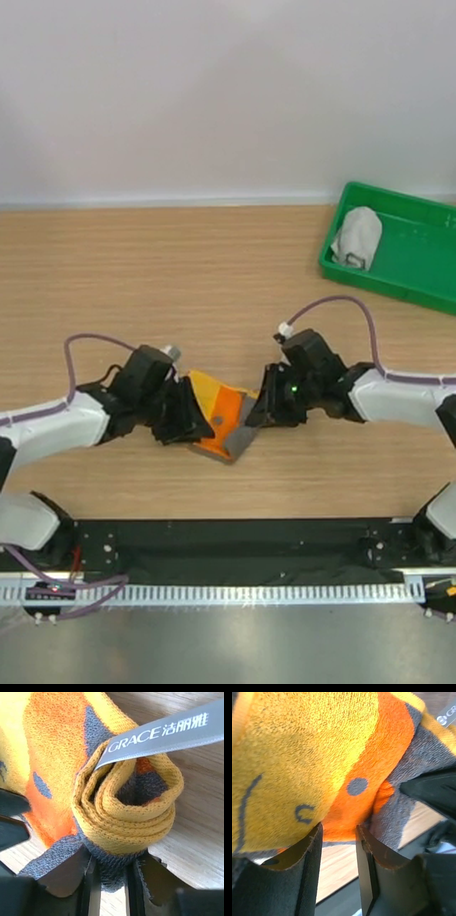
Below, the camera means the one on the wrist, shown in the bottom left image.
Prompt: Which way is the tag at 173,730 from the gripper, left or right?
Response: right

